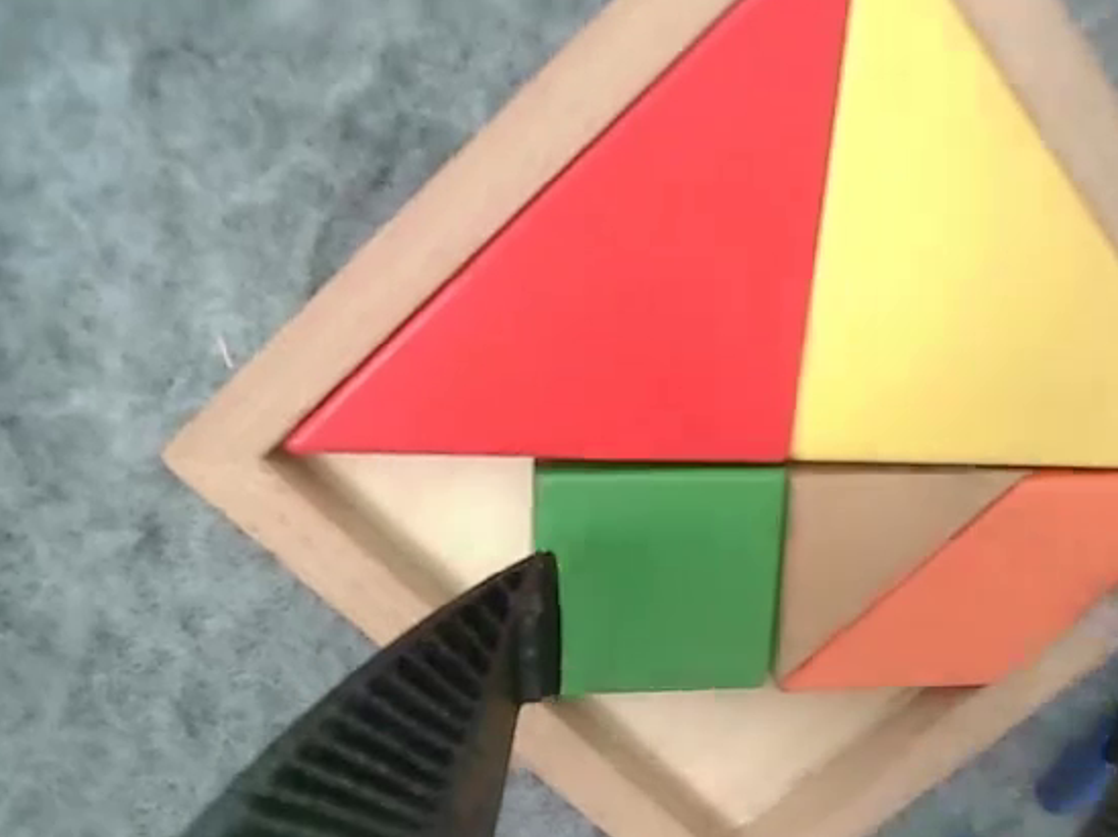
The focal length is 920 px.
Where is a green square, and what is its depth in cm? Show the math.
Pixel: (658, 575)
Opposite edges: (561, 580), (778, 580)
Span in pixels = 778 - 561 = 217 px
Actual span ≈ 3.3 cm
Depth = focal length × actual span / span in pixels = 920 × 3.3 / 217 = 14.0 cm
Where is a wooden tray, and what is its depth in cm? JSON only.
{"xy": [455, 229], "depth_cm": 11.9}
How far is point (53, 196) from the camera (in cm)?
11.8
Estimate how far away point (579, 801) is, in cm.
15.1
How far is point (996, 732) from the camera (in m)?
0.154
